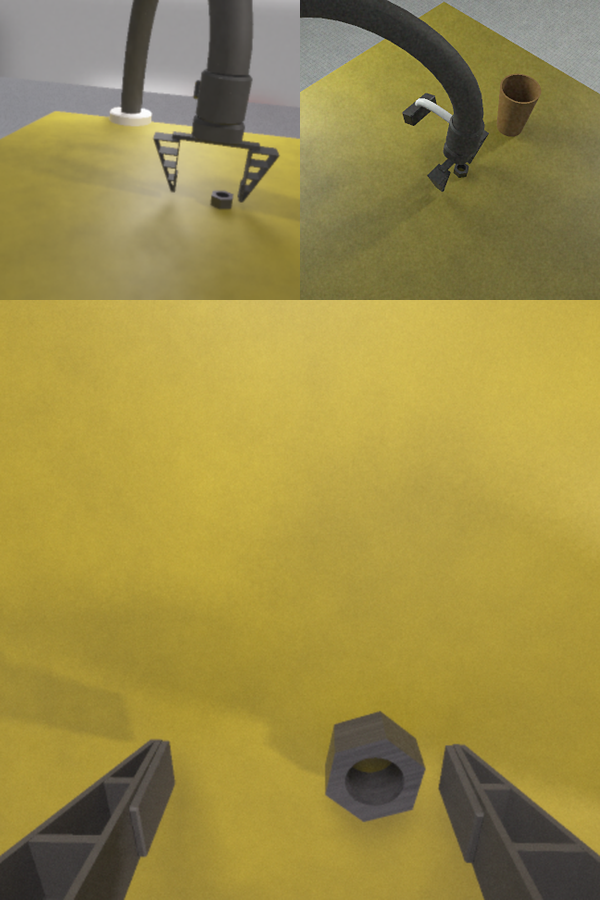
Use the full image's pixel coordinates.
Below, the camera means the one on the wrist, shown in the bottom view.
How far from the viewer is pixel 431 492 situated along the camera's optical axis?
4.13 inches

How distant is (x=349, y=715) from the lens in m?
0.127

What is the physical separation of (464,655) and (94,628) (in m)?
0.108

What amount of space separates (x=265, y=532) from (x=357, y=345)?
0.160 feet

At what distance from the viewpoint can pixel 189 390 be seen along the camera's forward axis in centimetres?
10.1

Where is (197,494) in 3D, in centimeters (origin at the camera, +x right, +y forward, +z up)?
(-2.7, 10.9, 2.7)

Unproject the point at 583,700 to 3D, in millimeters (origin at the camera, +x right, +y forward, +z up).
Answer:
(83, 121, -30)

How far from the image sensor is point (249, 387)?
10.0cm

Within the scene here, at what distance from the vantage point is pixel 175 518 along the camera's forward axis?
111 mm

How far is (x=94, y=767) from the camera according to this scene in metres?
0.139

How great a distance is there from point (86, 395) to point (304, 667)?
0.296 feet

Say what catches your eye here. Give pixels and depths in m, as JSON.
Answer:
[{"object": "nut", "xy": [379, 784], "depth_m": 0.128}]

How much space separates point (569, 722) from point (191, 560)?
120 mm

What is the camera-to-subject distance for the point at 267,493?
0.353 ft

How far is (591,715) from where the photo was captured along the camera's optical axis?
0.122m
